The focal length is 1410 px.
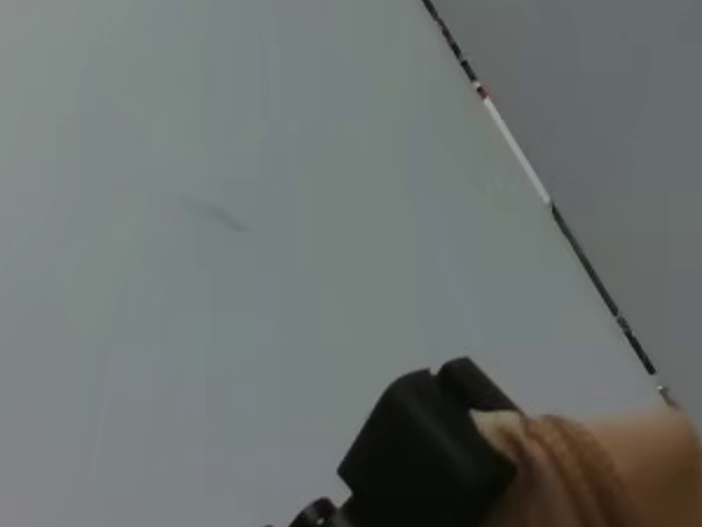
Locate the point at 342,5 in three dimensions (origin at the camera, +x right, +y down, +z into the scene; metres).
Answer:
(-0.005, -0.148, 0.805)

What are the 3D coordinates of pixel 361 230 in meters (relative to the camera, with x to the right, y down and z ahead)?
(0.006, -0.018, 0.782)

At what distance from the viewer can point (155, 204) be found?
0.756m

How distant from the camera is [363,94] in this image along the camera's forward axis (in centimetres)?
79.7

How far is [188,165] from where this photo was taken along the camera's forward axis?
0.765 meters

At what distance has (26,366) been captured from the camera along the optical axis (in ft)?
2.381

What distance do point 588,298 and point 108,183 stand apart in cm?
27.7

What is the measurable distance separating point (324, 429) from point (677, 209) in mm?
217

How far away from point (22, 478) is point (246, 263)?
158mm

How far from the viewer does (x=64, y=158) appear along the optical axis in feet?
2.458

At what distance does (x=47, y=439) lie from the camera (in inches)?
28.43

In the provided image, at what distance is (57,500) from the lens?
0.718 metres

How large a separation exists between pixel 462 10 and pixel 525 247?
0.139m

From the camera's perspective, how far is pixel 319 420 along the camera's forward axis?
75.7cm

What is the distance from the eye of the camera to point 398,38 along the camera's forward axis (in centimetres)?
80.9

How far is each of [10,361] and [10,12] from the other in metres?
0.188

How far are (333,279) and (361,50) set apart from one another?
0.442 feet

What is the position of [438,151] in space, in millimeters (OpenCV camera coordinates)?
(50, -64, 803)
